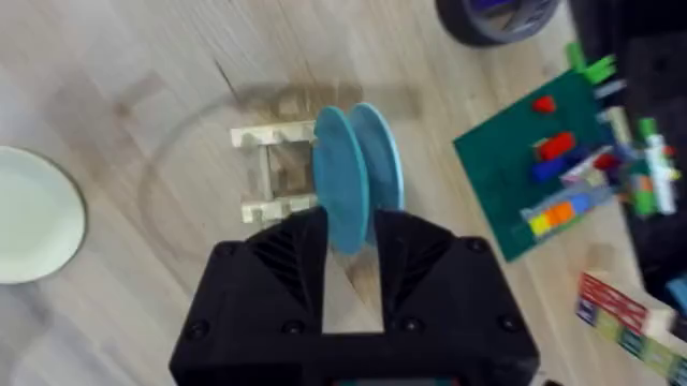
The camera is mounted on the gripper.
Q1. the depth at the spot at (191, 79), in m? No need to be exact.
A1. 0.32 m

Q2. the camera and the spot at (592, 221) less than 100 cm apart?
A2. yes

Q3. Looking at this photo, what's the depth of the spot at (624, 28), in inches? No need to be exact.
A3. 51 in

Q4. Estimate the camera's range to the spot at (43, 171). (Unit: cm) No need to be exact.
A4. 31 cm

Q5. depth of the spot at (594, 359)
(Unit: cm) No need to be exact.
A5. 52 cm

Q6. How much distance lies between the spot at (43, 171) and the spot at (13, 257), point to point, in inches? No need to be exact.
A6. 3 in

